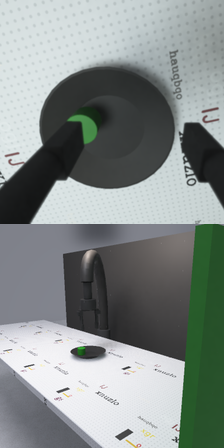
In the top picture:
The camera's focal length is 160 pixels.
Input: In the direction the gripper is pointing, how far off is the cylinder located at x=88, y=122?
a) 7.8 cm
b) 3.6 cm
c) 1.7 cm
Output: a
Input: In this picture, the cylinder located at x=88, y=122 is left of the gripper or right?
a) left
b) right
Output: a
